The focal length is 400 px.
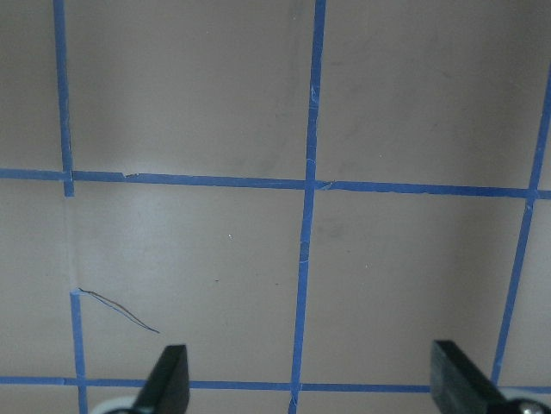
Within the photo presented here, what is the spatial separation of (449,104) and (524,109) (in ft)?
0.257

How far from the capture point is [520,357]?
473mm

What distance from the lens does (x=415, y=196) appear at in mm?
423

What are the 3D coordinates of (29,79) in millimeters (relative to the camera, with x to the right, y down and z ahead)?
(-238, -122, 383)

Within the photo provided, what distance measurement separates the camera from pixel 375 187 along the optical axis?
41.9cm

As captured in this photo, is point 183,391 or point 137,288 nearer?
point 183,391

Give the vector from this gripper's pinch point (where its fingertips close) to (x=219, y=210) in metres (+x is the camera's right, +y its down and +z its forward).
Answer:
(-0.072, -0.055, 0.259)

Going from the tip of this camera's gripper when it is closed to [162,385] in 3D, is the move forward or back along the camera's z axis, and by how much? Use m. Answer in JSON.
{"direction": "back", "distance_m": 0.044}

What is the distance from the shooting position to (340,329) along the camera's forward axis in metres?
0.456

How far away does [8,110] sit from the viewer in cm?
38.8

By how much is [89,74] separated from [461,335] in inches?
19.18

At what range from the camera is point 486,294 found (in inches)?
17.81

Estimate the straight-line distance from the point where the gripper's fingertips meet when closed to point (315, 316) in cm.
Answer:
30.0

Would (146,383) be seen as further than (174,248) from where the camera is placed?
No

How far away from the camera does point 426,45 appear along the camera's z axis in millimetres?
388

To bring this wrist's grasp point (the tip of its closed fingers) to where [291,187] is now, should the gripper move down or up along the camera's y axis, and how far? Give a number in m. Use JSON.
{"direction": "up", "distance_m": 0.078}

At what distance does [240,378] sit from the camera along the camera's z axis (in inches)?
18.36

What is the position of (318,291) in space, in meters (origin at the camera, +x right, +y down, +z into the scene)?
(0.046, 0.094, 0.444)

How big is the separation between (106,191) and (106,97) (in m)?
0.093

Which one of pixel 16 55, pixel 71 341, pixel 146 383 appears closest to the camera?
pixel 146 383

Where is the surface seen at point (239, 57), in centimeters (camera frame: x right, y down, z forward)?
(-3.6, -14.4, 38.5)

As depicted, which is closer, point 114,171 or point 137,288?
point 114,171

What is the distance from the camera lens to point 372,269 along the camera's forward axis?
1.445ft

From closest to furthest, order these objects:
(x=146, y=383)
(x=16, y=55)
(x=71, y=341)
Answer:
1. (x=146, y=383)
2. (x=16, y=55)
3. (x=71, y=341)

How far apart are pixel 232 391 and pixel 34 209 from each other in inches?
11.66

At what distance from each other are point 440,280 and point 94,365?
0.403 meters

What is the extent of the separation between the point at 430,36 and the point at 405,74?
0.041 m
